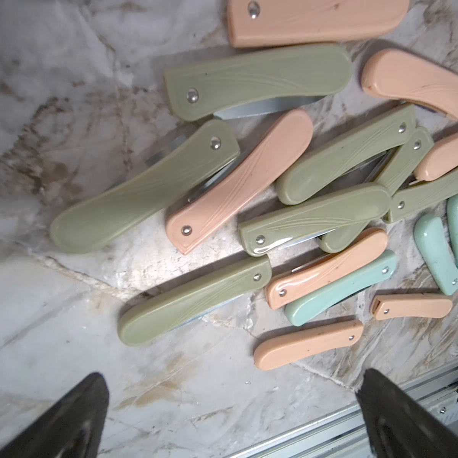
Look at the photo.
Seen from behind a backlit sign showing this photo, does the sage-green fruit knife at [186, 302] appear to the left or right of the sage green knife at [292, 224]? right
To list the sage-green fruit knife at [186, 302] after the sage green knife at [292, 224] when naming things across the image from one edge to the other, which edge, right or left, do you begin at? right
